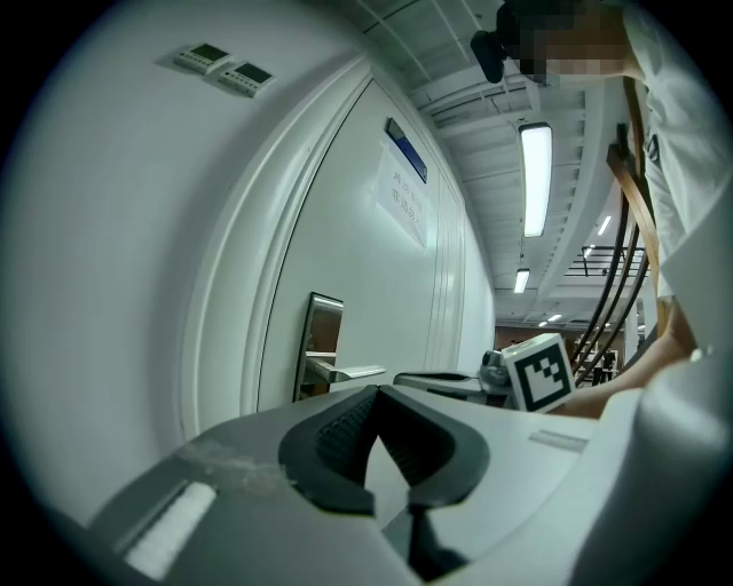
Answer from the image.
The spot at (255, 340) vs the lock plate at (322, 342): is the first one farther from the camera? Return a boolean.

false

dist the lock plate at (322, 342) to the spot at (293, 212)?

22.8 centimetres

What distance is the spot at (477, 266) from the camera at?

146.7 centimetres

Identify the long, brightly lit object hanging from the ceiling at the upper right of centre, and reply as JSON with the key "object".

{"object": "ceiling light"}

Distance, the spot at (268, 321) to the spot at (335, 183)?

29.5 centimetres

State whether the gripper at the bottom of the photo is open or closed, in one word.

Closed

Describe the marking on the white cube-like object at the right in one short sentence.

It has a black square marker with a blocky white pattern inside.

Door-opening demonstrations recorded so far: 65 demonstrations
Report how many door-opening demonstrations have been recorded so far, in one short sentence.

So far, 65 demonstrations have been recorded.

